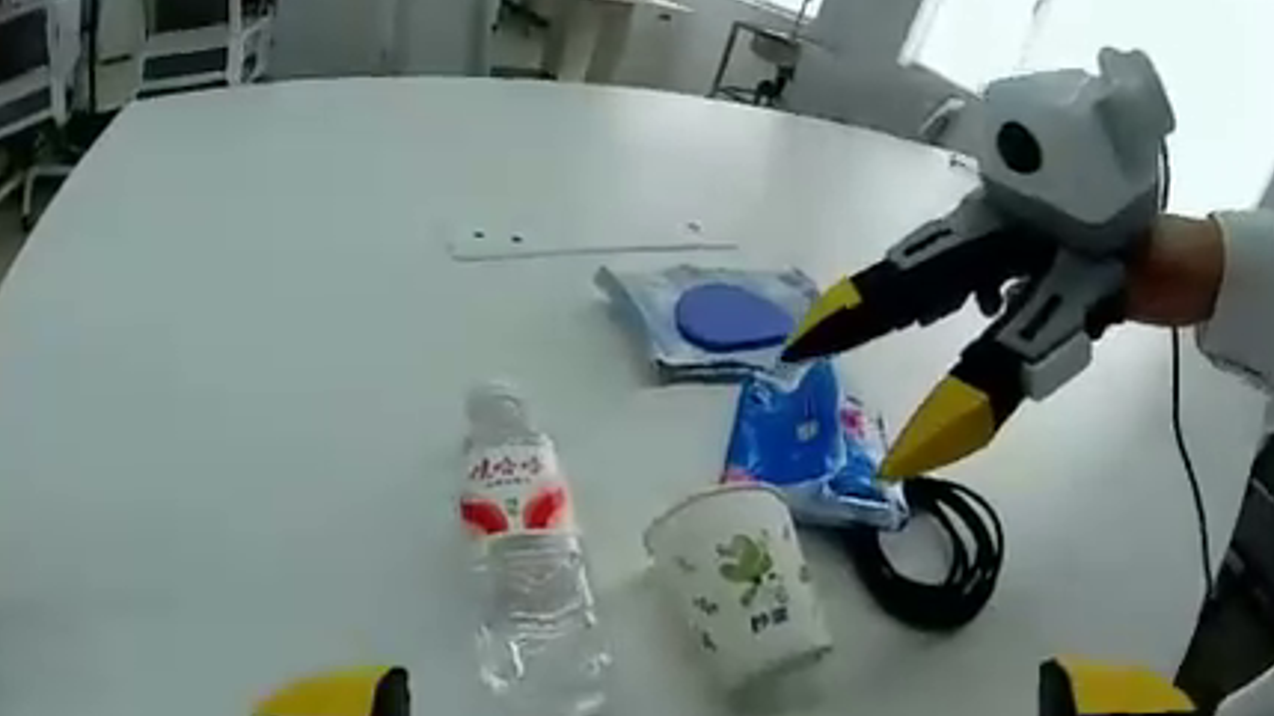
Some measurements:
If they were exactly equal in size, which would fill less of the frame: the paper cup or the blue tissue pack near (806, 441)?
the blue tissue pack
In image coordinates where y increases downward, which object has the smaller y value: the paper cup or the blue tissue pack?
the blue tissue pack
